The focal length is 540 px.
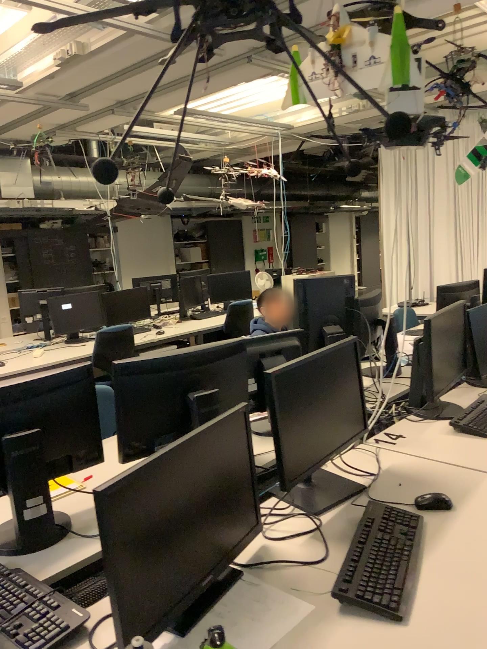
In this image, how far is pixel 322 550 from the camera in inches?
57.8

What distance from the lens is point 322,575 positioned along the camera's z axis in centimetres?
136

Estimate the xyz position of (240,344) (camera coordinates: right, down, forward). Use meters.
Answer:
(-0.01, 0.11, 2.23)

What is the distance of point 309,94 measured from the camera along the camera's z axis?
5.14 ft

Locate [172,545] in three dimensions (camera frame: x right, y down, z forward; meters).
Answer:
(-0.16, 0.51, 1.22)

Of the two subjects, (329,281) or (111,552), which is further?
(329,281)

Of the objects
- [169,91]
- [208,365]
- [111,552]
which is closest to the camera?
[111,552]

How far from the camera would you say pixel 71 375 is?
68.5 inches

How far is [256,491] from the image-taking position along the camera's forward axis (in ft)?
5.15

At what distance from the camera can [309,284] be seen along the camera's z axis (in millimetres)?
2764

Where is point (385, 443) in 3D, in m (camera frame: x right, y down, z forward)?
(0.57, 0.51, 2.16)

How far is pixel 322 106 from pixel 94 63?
258 centimetres

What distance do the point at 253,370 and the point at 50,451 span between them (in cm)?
96

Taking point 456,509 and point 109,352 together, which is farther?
point 109,352

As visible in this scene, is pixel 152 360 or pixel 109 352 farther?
pixel 109 352

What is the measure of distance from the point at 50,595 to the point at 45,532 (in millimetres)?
337

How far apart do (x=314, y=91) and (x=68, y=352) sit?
11.8 ft

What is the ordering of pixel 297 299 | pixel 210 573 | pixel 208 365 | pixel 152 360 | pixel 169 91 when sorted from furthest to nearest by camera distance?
pixel 169 91, pixel 297 299, pixel 208 365, pixel 152 360, pixel 210 573

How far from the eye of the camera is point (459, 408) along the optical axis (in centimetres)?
245

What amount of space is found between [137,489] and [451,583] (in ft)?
2.58

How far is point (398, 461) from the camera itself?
1981 mm

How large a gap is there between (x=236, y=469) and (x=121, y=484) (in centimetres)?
45

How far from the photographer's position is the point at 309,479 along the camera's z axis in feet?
6.09
